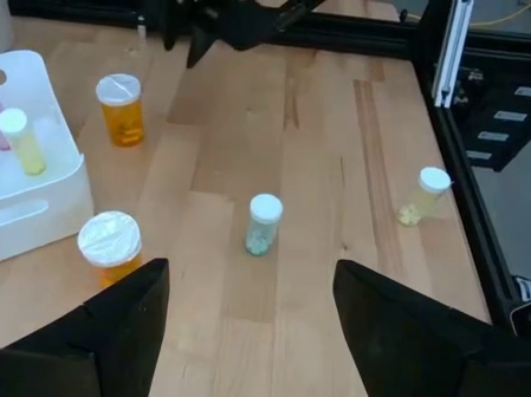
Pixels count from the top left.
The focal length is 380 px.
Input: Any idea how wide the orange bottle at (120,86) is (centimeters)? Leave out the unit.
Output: 3.8
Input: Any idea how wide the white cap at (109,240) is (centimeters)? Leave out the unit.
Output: 4.5
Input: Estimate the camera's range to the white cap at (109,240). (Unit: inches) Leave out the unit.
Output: 11.1
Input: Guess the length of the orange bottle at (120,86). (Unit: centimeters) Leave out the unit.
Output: 7.5
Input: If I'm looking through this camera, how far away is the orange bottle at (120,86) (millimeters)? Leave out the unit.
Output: 391
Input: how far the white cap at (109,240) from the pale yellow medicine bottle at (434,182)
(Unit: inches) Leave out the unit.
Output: 11.2
